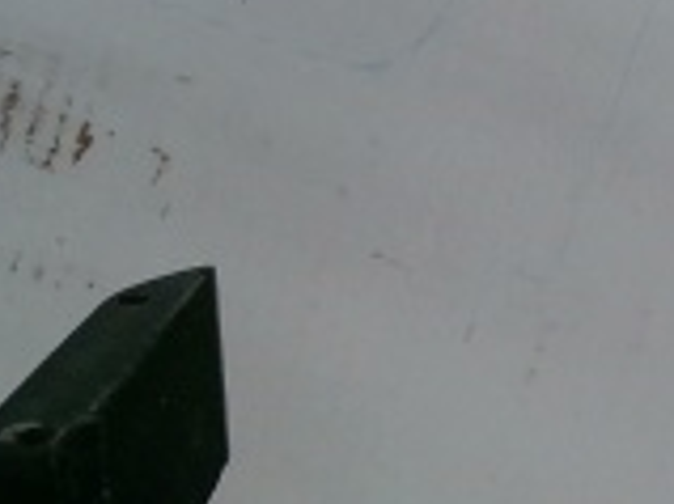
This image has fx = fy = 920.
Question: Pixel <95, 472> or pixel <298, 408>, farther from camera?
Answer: pixel <298, 408>

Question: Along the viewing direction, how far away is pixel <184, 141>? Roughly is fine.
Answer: roughly 37cm

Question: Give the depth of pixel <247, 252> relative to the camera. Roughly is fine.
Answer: roughly 36cm

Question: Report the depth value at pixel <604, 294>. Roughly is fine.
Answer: roughly 33cm

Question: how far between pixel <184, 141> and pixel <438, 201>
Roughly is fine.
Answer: roughly 10cm

